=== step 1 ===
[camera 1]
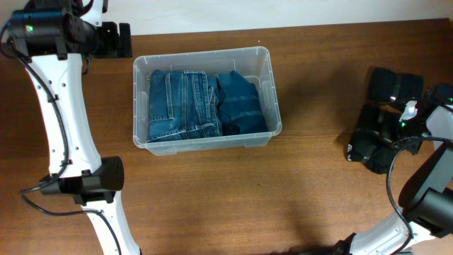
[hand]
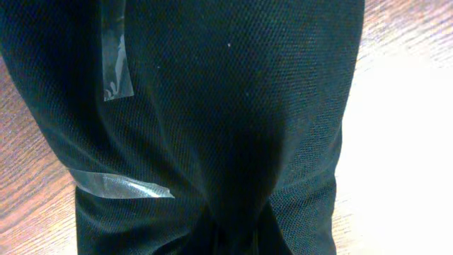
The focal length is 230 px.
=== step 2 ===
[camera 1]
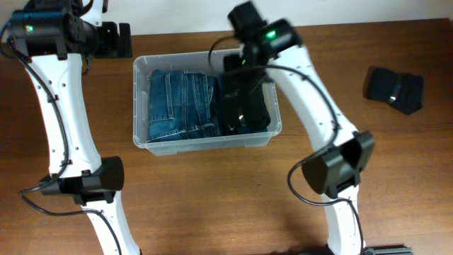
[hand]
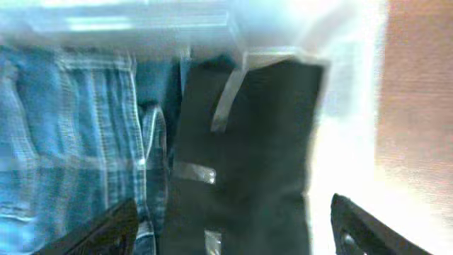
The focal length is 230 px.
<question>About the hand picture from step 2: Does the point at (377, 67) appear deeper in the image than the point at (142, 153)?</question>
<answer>Yes.</answer>
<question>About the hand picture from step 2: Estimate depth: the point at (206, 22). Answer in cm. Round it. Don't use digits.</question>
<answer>Twenty centimetres.</answer>
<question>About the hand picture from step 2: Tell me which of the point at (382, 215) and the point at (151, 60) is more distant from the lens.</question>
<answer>The point at (382, 215).</answer>
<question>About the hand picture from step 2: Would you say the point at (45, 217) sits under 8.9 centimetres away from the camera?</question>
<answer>No.</answer>
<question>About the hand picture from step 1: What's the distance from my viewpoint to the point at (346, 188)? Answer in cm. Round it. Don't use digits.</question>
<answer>Thirteen centimetres.</answer>
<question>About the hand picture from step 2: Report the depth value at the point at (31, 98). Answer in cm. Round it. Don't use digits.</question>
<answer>Twenty-one centimetres.</answer>
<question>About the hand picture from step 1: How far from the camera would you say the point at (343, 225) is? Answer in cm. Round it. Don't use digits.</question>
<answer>Fourteen centimetres.</answer>
